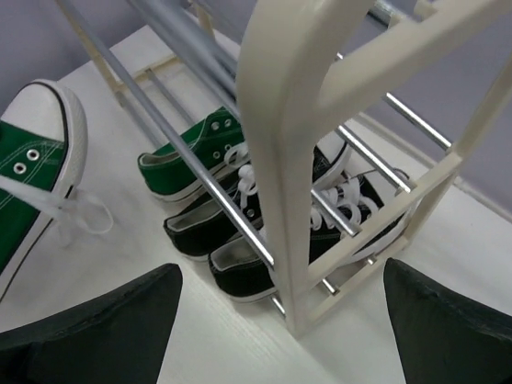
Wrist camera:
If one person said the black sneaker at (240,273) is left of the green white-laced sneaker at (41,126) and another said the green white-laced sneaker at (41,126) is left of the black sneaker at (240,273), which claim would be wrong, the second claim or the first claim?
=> The first claim
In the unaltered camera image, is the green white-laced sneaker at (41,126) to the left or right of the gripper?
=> Left
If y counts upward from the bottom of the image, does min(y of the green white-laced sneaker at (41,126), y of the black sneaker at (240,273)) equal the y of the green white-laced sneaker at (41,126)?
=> No
